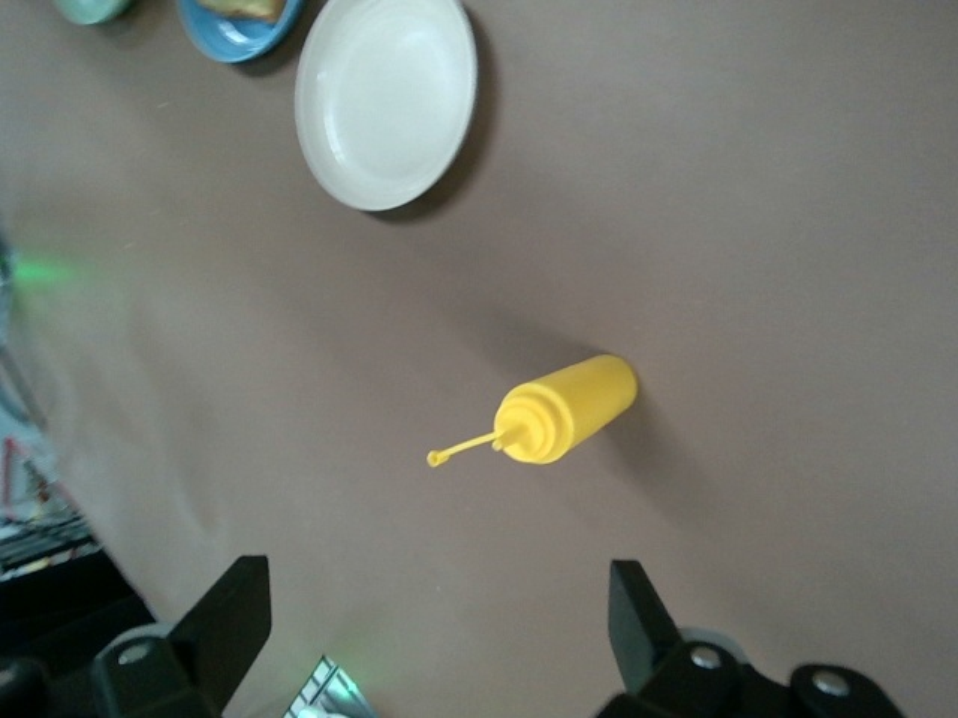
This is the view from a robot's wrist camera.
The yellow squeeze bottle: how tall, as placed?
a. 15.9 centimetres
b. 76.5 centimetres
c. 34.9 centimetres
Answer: a
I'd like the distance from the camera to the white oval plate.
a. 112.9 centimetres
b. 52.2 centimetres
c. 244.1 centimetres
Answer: b
